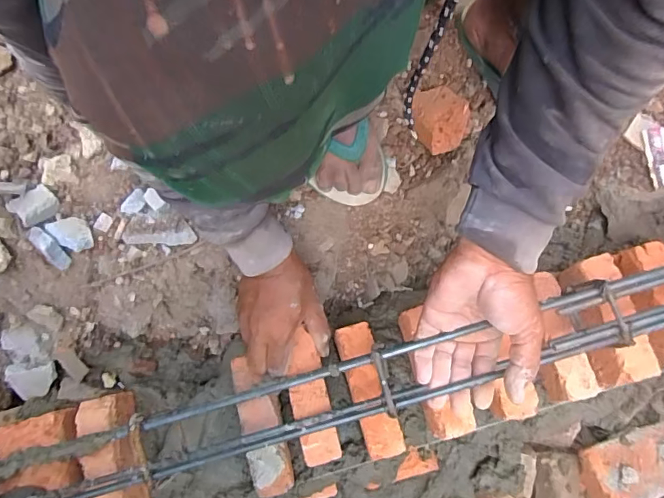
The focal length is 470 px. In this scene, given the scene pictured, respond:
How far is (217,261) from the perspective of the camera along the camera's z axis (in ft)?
1.942

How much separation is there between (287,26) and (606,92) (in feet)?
0.847

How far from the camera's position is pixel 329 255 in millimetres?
638

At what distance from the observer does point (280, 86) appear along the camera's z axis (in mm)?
171

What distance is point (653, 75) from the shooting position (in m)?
0.308

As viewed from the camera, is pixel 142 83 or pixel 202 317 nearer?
pixel 142 83

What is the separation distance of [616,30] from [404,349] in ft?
1.002

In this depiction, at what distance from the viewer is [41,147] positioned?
591mm

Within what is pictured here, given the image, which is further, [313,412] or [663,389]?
[663,389]

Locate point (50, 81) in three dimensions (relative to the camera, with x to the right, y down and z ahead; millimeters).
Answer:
(-207, -124, 352)

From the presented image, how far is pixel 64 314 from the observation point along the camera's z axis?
2.013 feet

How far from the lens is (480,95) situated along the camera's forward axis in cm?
65.9

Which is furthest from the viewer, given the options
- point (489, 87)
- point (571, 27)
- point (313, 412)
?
point (489, 87)

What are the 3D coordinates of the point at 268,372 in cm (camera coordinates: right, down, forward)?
(-7.2, 14.1, 53.5)

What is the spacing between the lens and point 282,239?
1.664 ft

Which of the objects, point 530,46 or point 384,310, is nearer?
point 530,46

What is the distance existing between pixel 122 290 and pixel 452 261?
0.421 metres

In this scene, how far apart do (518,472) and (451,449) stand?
0.425 feet

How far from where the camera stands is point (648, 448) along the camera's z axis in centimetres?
66.1

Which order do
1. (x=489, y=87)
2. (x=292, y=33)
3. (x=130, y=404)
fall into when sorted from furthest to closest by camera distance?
1. (x=489, y=87)
2. (x=130, y=404)
3. (x=292, y=33)

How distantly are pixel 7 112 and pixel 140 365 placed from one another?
0.361 metres

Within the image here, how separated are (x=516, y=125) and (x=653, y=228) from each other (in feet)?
1.475

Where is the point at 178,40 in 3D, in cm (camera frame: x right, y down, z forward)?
(-5.1, -6.9, 15.6)
